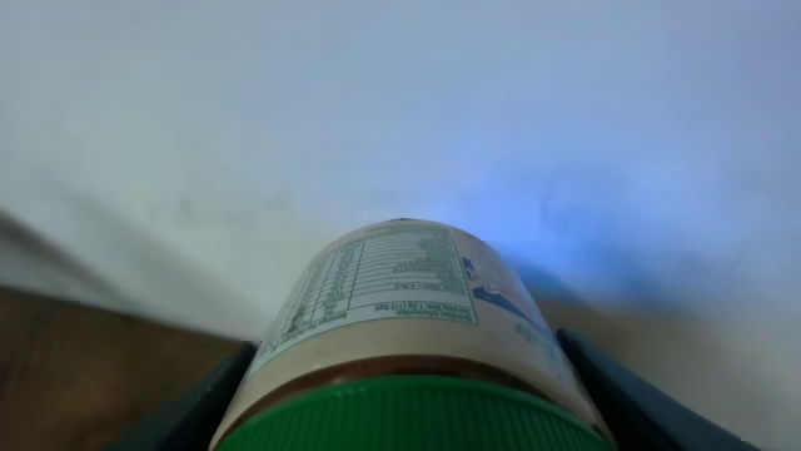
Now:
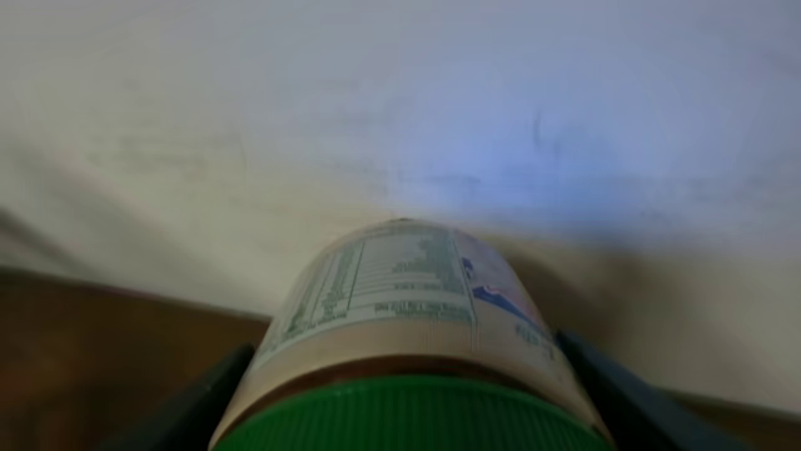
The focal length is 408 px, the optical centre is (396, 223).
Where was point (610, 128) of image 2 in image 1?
[601, 208]
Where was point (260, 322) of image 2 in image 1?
hidden
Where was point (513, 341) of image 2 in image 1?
on the gripper
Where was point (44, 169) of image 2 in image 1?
[103, 207]
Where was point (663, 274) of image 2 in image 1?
[650, 323]
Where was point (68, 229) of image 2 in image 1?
[117, 257]
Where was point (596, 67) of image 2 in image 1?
[589, 163]
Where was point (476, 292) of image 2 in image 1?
on the gripper
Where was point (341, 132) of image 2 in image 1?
[373, 196]
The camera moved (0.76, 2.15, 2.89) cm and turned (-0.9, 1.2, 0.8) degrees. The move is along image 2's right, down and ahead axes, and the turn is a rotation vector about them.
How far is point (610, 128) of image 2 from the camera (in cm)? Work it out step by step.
In image 1: (601, 208)
Lens distortion: small
Corrected for the turn = (601, 208) rotated by (0.9, -1.2, -0.8) degrees = (590, 199)
Parallax in y = 199 - 128 = 71 px
Pixels from centre = 199 - 223 = -24 px
Depth = (focal length × move down - pixels from centre × move ahead) / parallax = (408 × 2.15 - (-24) × 2.89) / 71 = (877.2 - (-69.36)) / 71 = 946.56 / 71 = 13.3 cm
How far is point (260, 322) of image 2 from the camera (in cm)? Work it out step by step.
In image 1: hidden, so can't triangulate
Depth by eye ≈ 30.3 cm
